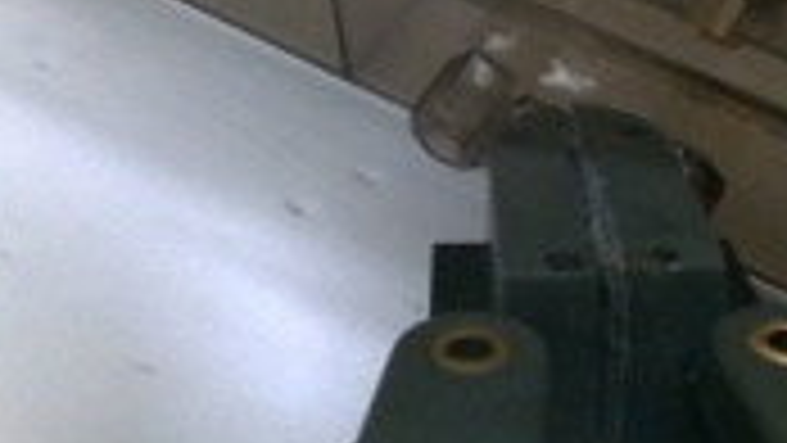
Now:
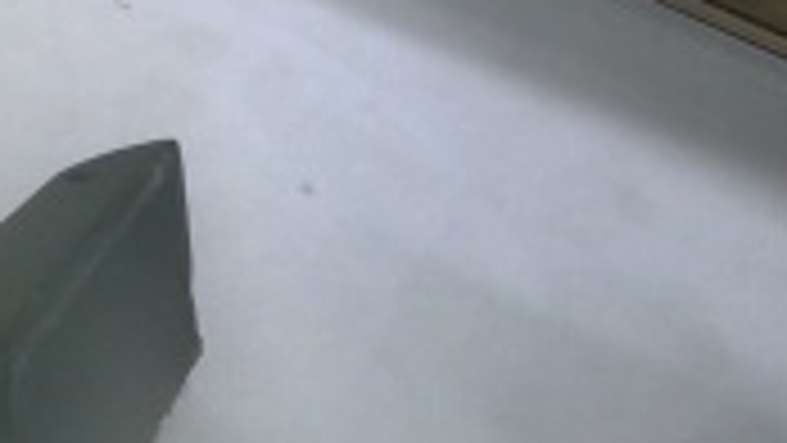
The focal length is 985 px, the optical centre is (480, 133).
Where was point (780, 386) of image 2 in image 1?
out of view
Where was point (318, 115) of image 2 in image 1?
out of view
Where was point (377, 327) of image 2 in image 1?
out of view
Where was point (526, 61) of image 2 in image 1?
out of view
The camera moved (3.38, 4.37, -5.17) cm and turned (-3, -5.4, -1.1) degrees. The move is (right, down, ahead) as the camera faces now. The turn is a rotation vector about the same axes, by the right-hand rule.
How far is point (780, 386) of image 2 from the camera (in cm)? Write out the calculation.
Same point in image 1: out of view, so can't triangulate
Depth: about 12.9 cm
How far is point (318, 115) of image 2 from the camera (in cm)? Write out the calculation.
Same point in image 1: out of view, so can't triangulate
Depth: about 15.8 cm
